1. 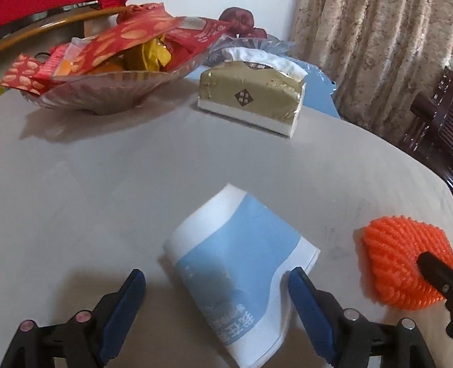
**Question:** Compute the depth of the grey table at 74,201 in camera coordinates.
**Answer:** 0.141 m

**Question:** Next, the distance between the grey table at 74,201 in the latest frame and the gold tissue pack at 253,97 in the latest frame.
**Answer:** 0.199 m

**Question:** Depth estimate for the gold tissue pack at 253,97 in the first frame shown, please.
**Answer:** 0.225 m

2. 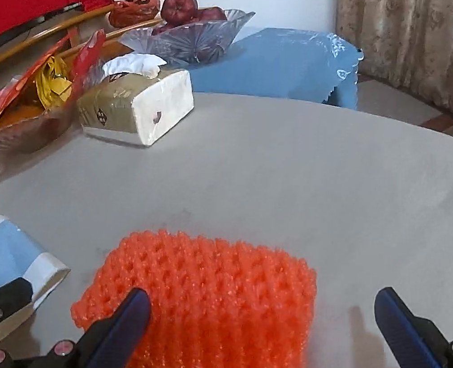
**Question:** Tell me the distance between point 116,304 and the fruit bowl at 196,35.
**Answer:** 0.424 m

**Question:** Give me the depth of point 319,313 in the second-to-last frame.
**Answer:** 0.070 m

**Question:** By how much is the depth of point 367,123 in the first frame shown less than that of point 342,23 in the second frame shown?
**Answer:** 0.248 m

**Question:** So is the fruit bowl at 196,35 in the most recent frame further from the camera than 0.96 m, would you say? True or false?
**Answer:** False

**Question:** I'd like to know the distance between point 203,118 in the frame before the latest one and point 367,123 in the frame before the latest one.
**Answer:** 1.901 m

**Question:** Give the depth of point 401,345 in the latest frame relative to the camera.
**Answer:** 0.068 m

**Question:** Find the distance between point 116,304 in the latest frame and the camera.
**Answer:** 0.106 m

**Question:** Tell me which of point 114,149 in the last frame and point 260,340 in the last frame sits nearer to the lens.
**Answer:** Point 260,340 in the last frame

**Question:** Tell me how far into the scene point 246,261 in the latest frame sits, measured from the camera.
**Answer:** 0.108 m

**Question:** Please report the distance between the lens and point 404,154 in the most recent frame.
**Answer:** 0.206 m

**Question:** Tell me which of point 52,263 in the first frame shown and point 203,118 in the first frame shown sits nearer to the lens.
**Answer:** Point 52,263 in the first frame shown

